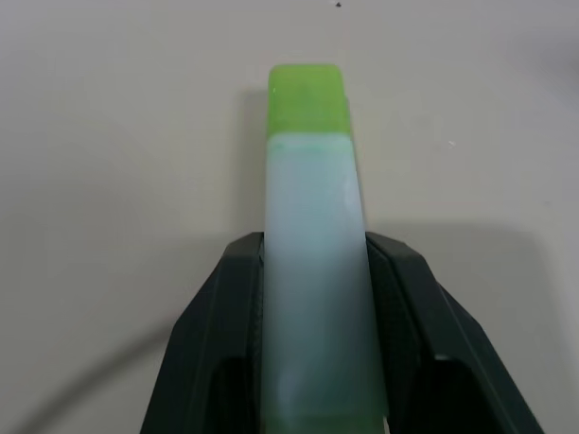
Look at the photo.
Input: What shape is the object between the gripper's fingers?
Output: It is long and narrow, roughly like a bar.
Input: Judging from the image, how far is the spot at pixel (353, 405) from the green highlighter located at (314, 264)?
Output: Roughly 3 centimeters.
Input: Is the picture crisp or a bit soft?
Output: A bit soft and blurry
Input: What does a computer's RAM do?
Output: Temporarily holds data in use
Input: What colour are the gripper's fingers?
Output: The gripper's fingers are black.
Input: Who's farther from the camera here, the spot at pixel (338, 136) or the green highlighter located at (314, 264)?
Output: The spot at pixel (338, 136).
